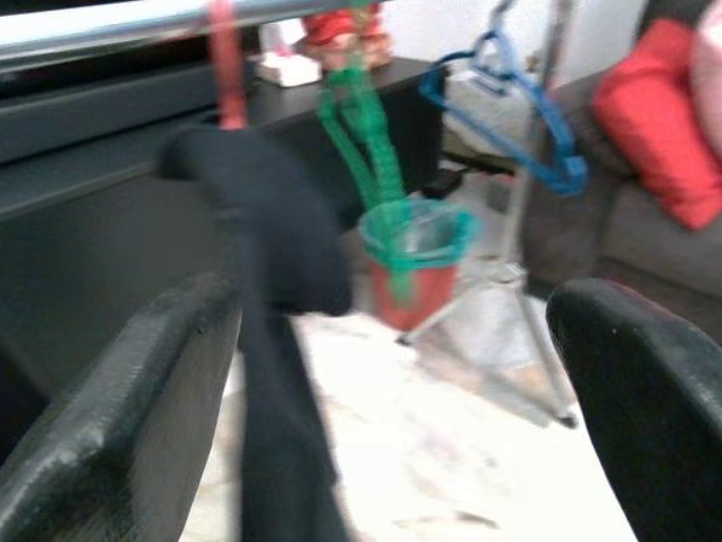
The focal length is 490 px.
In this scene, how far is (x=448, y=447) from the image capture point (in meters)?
0.980

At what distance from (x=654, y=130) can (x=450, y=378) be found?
0.652m

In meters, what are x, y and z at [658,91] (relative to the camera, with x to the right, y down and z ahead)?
(0.546, -0.330, 0.887)

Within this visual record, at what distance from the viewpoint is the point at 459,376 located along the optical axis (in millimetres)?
1134

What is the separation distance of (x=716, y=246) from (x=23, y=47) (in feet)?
3.625

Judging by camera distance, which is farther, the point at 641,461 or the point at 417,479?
the point at 417,479

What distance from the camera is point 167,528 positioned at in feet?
0.230

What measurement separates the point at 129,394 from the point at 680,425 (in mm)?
71

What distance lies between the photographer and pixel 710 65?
2.866 feet

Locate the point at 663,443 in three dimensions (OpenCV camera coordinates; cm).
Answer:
(4.2, 2.4, 6.7)

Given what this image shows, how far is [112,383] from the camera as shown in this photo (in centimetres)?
6.1

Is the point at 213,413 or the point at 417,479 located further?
the point at 417,479

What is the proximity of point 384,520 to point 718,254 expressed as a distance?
2.655 feet

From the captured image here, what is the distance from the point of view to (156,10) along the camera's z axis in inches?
10.15

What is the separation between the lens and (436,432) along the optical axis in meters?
1.006

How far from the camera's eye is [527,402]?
3.520 feet

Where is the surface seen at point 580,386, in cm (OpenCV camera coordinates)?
(4.0, 2.1, 9.0)

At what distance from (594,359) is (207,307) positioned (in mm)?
67

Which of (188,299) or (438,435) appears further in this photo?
(438,435)

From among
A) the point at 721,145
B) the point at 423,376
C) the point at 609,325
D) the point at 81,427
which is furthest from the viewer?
the point at 423,376

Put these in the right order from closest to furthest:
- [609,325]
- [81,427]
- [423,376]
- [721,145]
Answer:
[81,427]
[609,325]
[721,145]
[423,376]

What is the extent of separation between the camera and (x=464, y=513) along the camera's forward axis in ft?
2.864

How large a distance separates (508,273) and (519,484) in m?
0.399
